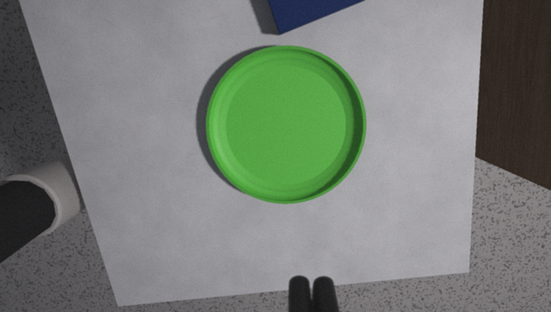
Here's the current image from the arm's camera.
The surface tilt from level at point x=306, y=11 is 0°.
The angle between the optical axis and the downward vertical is 16°.
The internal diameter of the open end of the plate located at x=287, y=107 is 18.8 cm.
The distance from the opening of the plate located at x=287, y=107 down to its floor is 1.3 cm.
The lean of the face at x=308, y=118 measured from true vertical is 90°.
